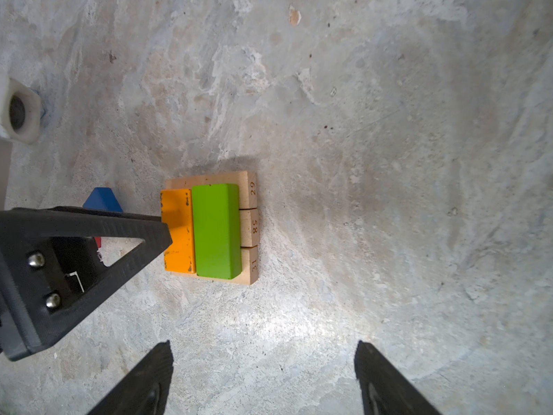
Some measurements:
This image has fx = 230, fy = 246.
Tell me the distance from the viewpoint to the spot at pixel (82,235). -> about 11.8 centimetres
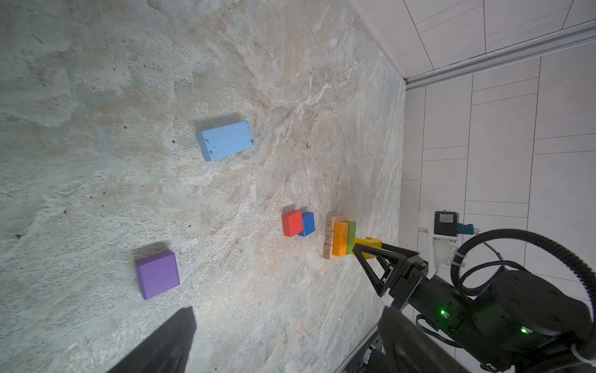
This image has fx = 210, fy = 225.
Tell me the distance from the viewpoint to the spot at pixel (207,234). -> about 23.0 centimetres
